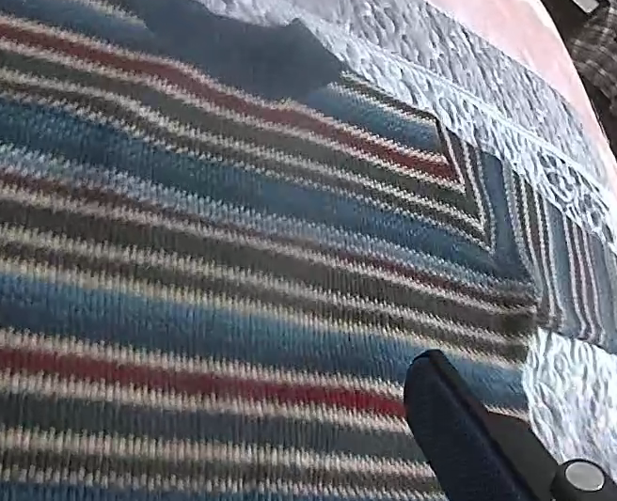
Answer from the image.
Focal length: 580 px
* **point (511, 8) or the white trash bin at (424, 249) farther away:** no white trash bin in view
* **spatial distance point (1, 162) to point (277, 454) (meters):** 0.206
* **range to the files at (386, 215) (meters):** files not visible
